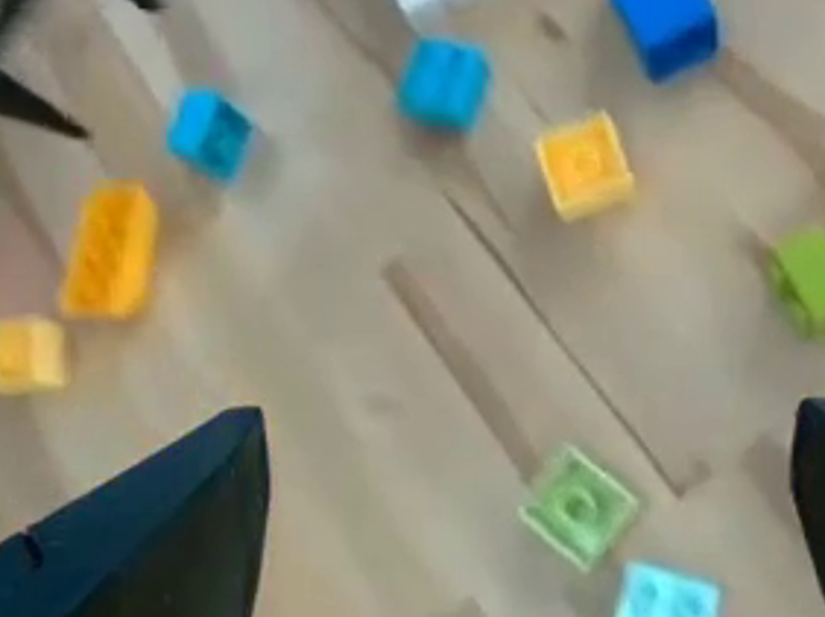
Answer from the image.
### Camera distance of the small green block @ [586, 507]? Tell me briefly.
The range from the camera to the small green block @ [586, 507] is 14 inches.

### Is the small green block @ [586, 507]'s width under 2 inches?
Yes.

